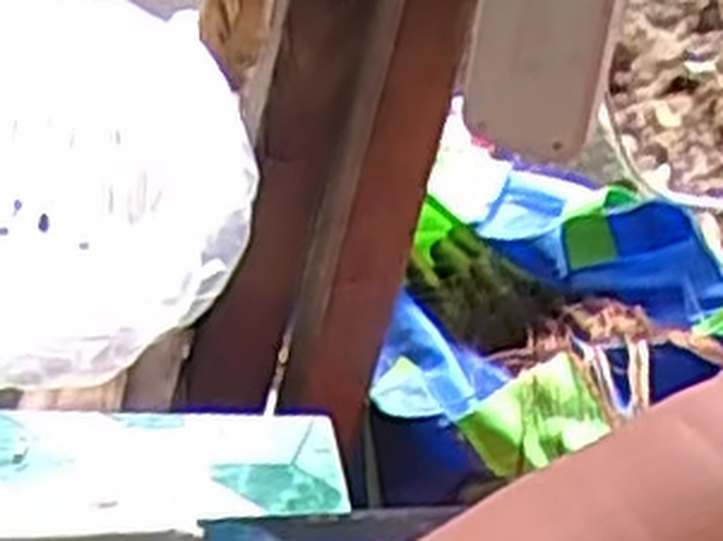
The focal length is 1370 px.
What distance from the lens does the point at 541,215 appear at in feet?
2.745

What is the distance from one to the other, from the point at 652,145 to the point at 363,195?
38.94 inches

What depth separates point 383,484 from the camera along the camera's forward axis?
2.347 feet

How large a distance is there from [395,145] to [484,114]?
0.180 feet

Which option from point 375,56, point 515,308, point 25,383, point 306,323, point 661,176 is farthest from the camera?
point 661,176

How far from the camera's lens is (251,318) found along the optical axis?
70.0cm

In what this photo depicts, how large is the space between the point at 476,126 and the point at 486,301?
24.5 cm

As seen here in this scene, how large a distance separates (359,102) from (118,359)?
18.1 cm

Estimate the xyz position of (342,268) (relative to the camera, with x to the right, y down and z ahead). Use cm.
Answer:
(-1.0, -0.1, 68.9)

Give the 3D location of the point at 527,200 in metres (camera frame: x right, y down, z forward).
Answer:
(0.101, -0.043, 0.844)

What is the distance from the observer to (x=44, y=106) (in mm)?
753

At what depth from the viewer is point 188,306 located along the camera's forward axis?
1.907 ft

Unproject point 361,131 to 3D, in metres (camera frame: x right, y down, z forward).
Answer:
(0.000, -0.066, 0.650)

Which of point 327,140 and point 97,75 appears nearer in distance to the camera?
point 327,140

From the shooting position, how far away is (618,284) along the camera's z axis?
80.3 centimetres

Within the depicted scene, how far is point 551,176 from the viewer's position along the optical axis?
85.2cm

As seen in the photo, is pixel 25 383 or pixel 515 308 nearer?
pixel 25 383

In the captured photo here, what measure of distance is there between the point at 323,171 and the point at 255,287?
6.9 cm

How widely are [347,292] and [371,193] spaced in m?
0.060

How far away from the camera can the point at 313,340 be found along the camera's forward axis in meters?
0.706

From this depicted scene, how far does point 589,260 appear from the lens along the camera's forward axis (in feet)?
2.657

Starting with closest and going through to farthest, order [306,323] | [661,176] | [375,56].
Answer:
[375,56] → [306,323] → [661,176]

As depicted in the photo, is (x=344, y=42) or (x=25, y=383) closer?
(x=25, y=383)
